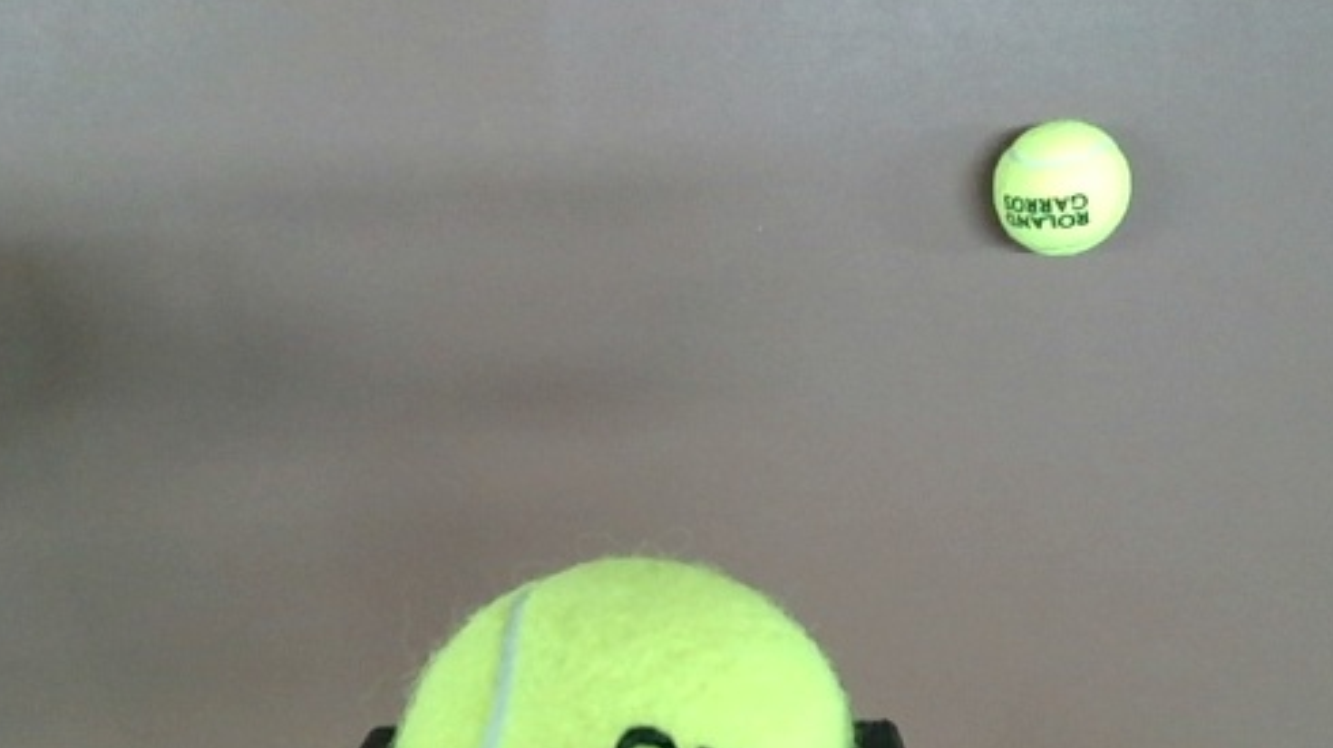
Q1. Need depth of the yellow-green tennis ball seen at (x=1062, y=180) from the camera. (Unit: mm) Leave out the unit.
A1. 520

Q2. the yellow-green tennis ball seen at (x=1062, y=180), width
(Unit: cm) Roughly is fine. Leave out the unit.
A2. 7

